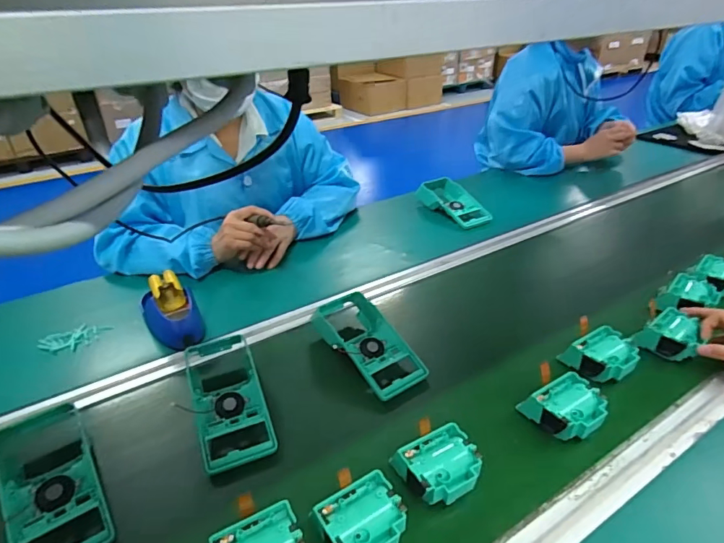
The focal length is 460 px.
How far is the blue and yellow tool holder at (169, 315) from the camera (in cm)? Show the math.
Opposite edges: (153, 274), (185, 349)
Real span ≈ 12.4 cm
Apparent span = √((185 − 153)² + (349 − 274)²) = 82 px
Distance from the camera = focal length × real span / apparent span = 460 × 12.4 / 82 = 69.6 cm
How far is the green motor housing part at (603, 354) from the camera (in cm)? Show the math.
Opposite edges: (577, 339), (630, 373)
Real span ≈ 8.7 cm
Apparent span = √((630 − 577)² + (373 − 339)²) = 63 px
Distance from the camera = focal length × real span / apparent span = 460 × 8.7 / 63 = 63.5 cm
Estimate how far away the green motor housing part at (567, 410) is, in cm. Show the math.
Opposite edges: (539, 388), (597, 428)
Real span ≈ 8.5 cm
Apparent span = √((597 − 539)² + (428 − 388)²) = 70 px
Distance from the camera = focal length × real span / apparent span = 460 × 8.5 / 70 = 55.9 cm
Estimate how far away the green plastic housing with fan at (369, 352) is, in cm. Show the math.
Opposite edges: (329, 301), (406, 390)
Real span ≈ 16.7 cm
Apparent span = √((406 − 329)² + (390 − 301)²) = 118 px
Distance from the camera = focal length × real span / apparent span = 460 × 16.7 / 118 = 65.1 cm
